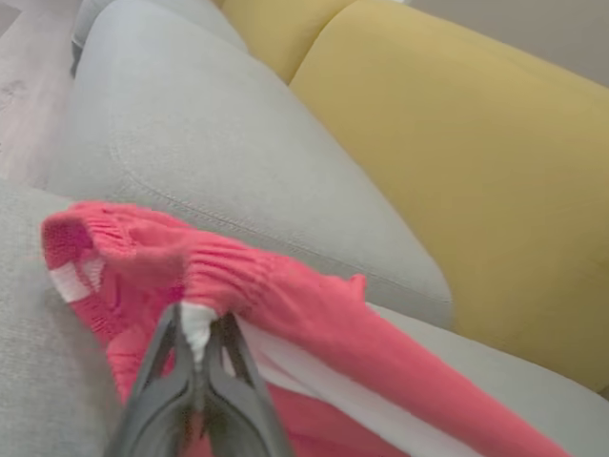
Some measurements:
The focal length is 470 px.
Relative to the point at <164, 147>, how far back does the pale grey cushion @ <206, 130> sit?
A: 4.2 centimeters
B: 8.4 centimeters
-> B: 8.4 centimeters
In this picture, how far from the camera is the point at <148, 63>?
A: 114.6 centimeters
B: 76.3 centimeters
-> B: 76.3 centimeters
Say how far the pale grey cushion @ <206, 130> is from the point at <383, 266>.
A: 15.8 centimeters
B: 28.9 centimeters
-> B: 28.9 centimeters
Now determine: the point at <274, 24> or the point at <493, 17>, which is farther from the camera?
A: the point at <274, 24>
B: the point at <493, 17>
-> A: the point at <274, 24>
